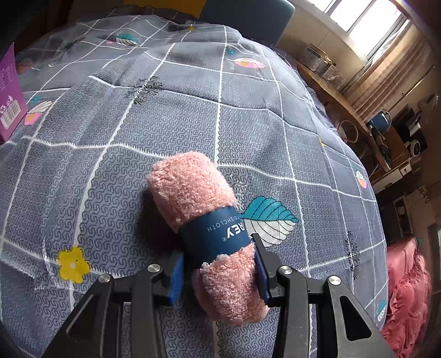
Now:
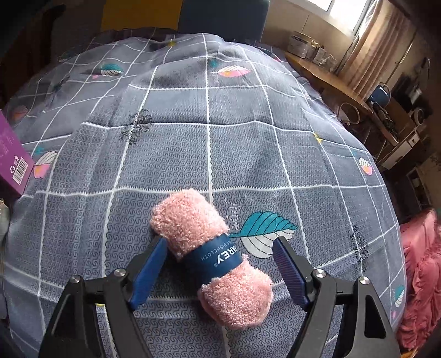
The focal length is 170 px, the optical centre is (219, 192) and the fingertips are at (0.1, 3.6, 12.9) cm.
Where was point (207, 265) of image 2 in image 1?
[213, 238]
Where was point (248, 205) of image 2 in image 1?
[254, 186]
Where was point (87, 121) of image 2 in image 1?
[94, 75]
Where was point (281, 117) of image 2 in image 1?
[290, 114]
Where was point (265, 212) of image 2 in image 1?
[268, 198]
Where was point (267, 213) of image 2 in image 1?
[271, 200]
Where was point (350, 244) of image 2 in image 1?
[344, 249]
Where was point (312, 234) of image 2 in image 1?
[312, 230]
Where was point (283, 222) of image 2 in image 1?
[285, 212]
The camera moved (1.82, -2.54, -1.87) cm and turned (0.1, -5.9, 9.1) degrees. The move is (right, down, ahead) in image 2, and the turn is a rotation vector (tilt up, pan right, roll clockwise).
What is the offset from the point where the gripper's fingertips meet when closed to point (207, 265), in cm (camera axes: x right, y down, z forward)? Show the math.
Match in image 1: (213, 238)
Lens distortion: small
Corrected for the turn = (213, 238) rotated by (-0.1, 5.9, -9.1) degrees = (238, 237)
Shift in x = 238 - 207 = 31 px
Pixels from centre = 238 - 219 = 19 px
Depth = (focal length × move right - pixels from centre × move ahead) / shift = (170 × 1.82 - 19 × (-1.87)) / 31 = (309.4 - (-35.53)) / 31 = 344.93 / 31 = 11.1 cm
Right of the camera ≈ -0.8 cm
Down from the camera ≈ 5.1 cm
From the fingertips = (right, down, depth) - fingertips = (-0.8, 5.1, 11.1) - (0.1, 3.6, 12.9) = (-0.9, 1.5, -1.8) cm
Would closing now pinch that exact spot? yes
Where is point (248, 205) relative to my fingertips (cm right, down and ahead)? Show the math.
Match in image 1: (254, 186)
Lens distortion: small
Corrected for the turn = (254, 186) rotated by (-0.1, 5.9, -9.1) degrees = (271, 179)
Shift in y = 179 - 205 = -26 px
Pixels from centre = 179 - 192 = -13 px
Depth = (focal length × move down - pixels from centre × move ahead) / shift = (170 × (-2.54) - (-13) × (-1.87)) / (-26) = (-431.8 - 24.31) / (-26) = -456.11 / (-26) = 17.5 cm
Right of the camera = (x - centre x) × depth / focal length = (248 - 219) × 17.5 / 170 = 3.0 cm
Down from the camera = (y - centre y) × depth / focal length = (205 - 192) × 17.5 / 170 = 1.3 cm
From the fingertips = (right, down, depth) - fingertips = (3.0, 1.3, 17.5) - (0.1, 3.6, 12.9) = (2.9, -2.3, 4.6) cm
Would closing now pinch that exact spot? no
